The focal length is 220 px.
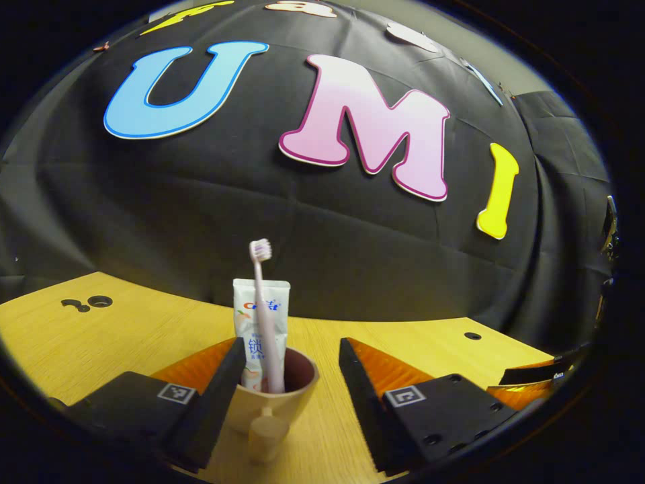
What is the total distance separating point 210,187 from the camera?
0.296 m

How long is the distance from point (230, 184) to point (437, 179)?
38.9 centimetres

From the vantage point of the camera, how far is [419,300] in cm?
45.1

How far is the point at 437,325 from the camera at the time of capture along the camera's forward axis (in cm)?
45.2

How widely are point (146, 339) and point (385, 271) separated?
1.408 ft

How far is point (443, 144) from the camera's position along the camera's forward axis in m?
0.370

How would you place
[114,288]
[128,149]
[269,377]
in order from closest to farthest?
[269,377] < [128,149] < [114,288]

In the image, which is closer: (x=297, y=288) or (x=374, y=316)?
(x=297, y=288)

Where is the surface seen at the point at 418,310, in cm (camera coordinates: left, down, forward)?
(-23.7, 18.5, 46.2)

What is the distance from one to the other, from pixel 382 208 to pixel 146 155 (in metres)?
0.431

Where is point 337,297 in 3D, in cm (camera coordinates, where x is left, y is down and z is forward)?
(-3.1, 12.0, 39.9)

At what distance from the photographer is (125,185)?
0.818 feet

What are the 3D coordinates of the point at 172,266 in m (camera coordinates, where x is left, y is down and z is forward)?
(0.272, 0.050, 0.320)

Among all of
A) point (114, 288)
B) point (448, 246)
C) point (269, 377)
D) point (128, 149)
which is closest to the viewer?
point (269, 377)

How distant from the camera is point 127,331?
7.23 inches

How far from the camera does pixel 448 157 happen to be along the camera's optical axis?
381 mm

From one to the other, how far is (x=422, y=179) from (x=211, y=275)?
0.445 metres

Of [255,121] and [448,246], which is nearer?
[255,121]

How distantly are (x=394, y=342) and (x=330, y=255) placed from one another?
0.745 feet

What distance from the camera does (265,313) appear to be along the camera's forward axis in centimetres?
14.2

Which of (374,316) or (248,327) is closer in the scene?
(248,327)

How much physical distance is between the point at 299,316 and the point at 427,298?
0.304 m

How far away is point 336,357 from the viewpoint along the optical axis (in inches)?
11.09
